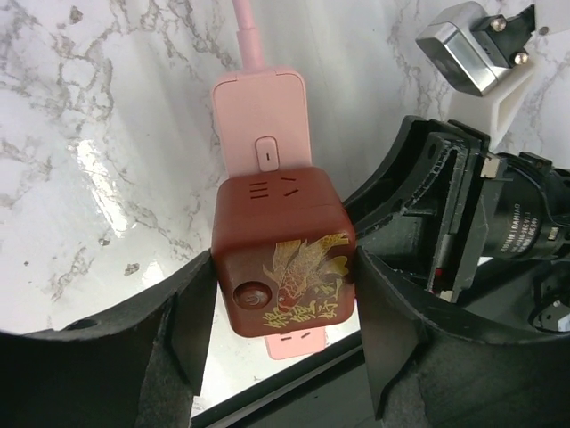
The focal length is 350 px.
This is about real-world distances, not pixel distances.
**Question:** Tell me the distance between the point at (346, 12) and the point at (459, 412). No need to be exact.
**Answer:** Estimated: 24 centimeters.

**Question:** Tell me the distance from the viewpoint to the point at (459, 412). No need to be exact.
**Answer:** 6 centimeters from the camera.

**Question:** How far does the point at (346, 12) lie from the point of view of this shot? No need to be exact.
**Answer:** The camera is 23 centimeters from the point at (346, 12).

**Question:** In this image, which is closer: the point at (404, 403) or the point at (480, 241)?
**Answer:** The nearer one is the point at (404, 403).

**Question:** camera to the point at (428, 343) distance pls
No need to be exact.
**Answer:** 7 centimeters from the camera.

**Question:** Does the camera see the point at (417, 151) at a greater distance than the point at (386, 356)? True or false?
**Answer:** True.

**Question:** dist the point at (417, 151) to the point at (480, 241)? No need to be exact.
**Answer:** 7 centimeters

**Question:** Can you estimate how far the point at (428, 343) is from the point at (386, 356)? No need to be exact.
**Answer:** roughly 4 centimeters

